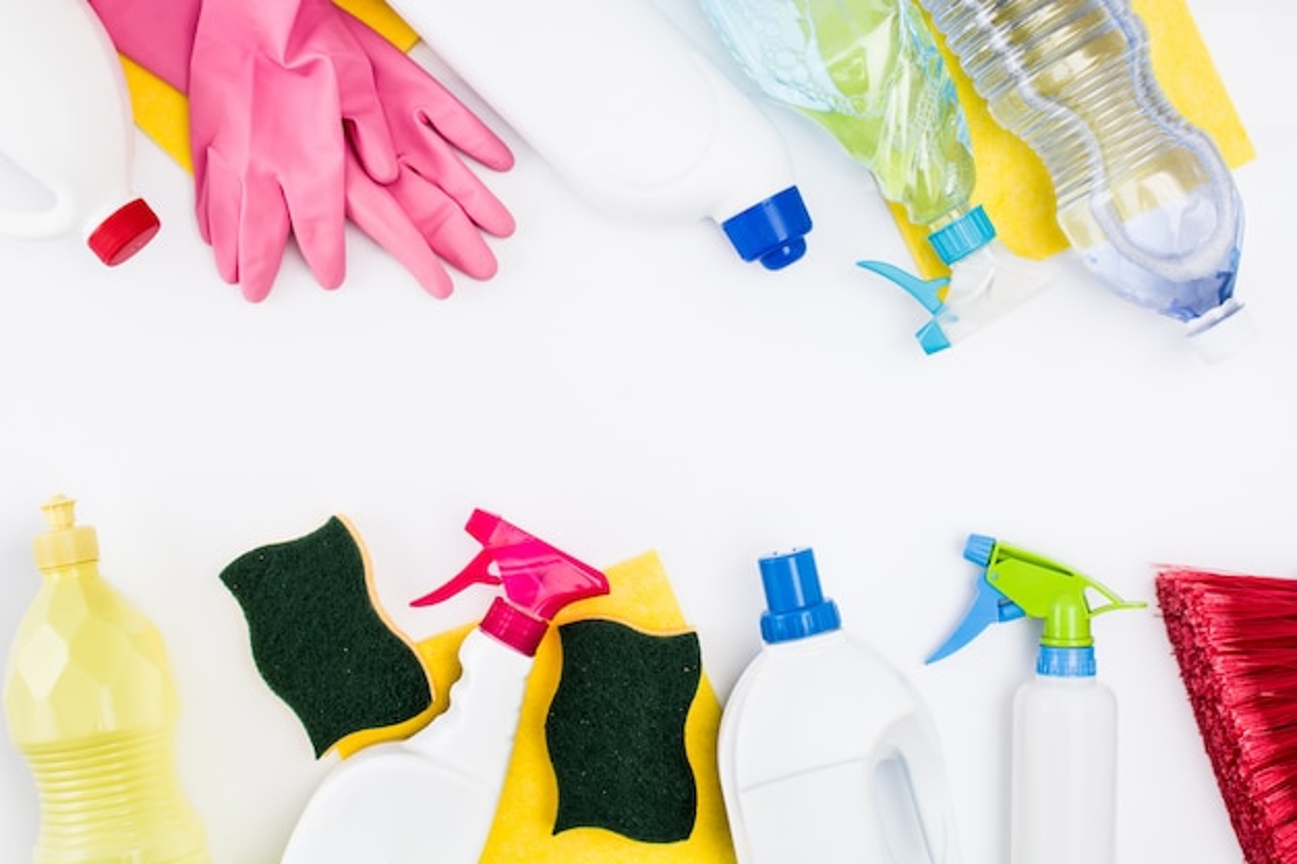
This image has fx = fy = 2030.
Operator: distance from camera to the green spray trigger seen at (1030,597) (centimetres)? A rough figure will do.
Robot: 111
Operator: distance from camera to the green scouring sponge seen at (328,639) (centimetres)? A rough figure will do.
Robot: 106
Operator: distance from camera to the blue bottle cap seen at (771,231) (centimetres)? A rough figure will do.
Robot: 106
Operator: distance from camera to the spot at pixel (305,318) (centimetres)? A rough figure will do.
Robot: 108
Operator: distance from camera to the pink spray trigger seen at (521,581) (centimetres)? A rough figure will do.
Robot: 105
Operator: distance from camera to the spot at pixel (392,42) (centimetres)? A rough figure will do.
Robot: 108
